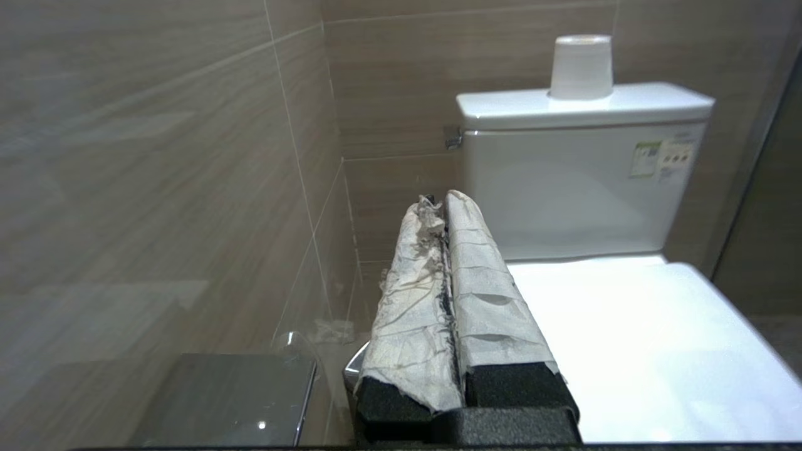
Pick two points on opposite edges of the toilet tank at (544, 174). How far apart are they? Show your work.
Real size ~ 40.4 cm
Edges: (464, 179), (693, 166)
Apparent size = sqrt((693 - 464)**2 + (179 - 166)**2) = 229 px
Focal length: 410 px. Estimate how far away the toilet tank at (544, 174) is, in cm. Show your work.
Distance = focal length * real size / apparent size = 410 * 40.4 / 229 = 72.3 cm
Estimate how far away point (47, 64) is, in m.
0.231
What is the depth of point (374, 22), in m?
0.983
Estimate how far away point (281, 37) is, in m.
0.666
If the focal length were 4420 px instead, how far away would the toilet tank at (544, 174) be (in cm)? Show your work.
Distance = focal length * real size / apparent size = 4420 * 40.4 / 229 = 779.8 cm
